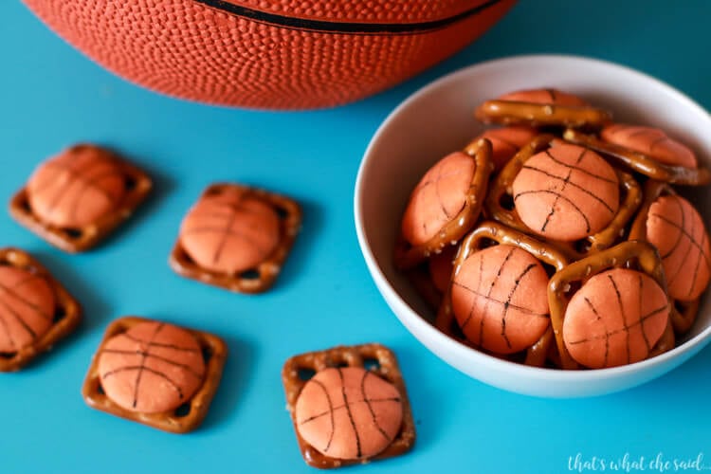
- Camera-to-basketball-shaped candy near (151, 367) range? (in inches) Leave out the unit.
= 10.5
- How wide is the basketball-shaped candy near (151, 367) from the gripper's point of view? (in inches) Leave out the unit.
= 0.9
